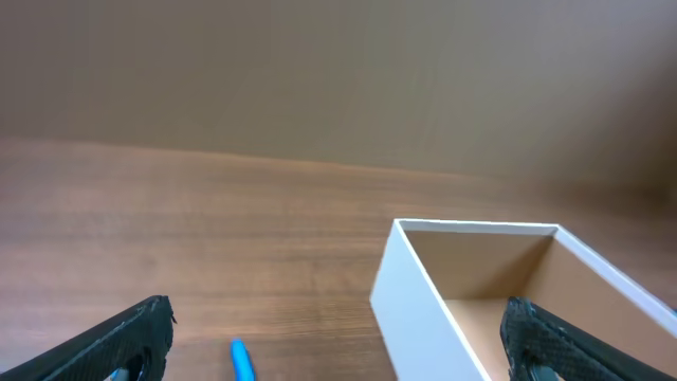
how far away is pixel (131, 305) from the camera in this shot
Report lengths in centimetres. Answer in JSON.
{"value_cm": 29.8}
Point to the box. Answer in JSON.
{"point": [421, 312]}
